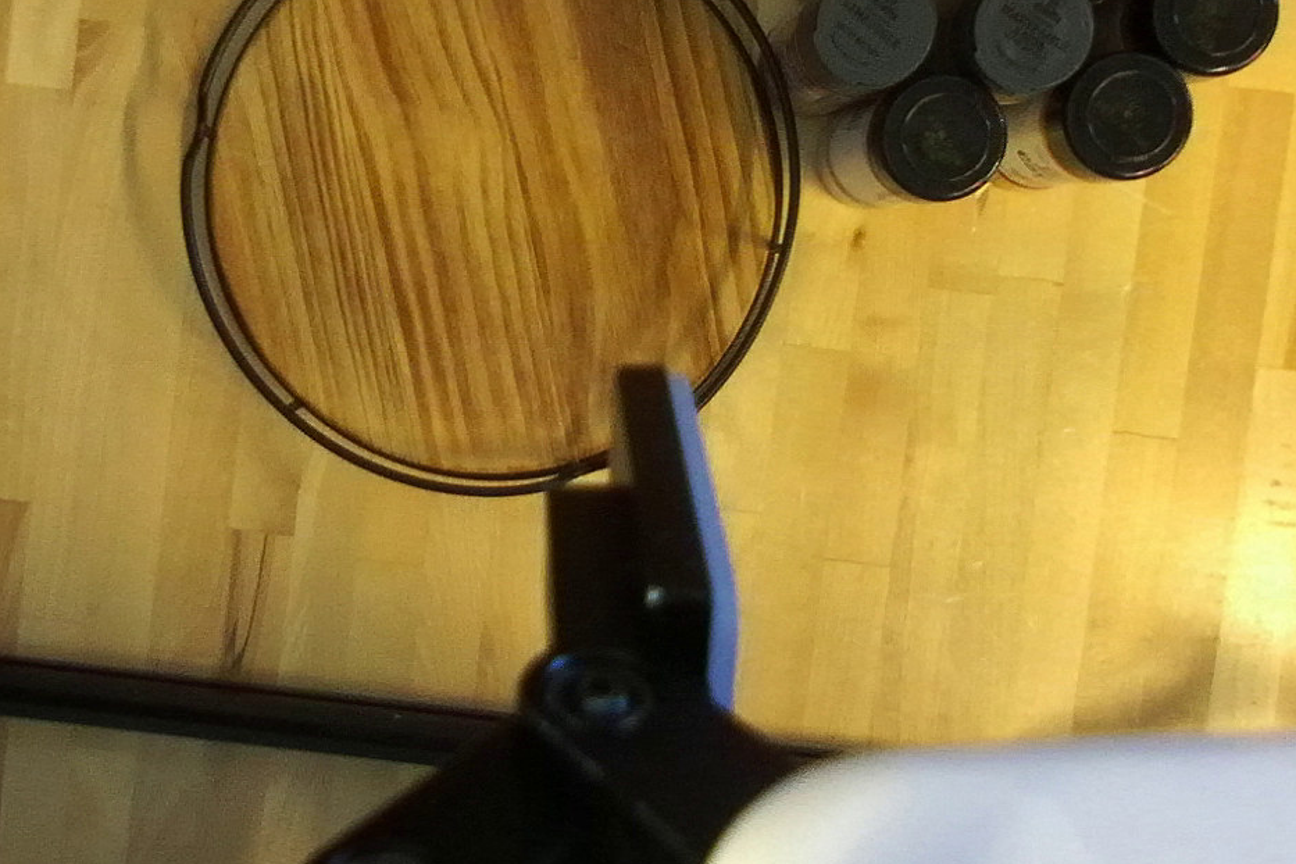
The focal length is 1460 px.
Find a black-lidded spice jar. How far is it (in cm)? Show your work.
Position in the image: (909, 143)
Opposite edges: (907, 85), (914, 200)
Apparent span = √((914 − 907)² + (200 − 85)²) = 115 px
True span ≈ 3.9 cm
Depth = focal length × true span ÷ apparent span = 1460 × 3.9 ÷ 115 = 49.5 cm
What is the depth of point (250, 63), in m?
0.59
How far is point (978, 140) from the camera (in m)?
0.50
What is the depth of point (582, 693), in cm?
10.5
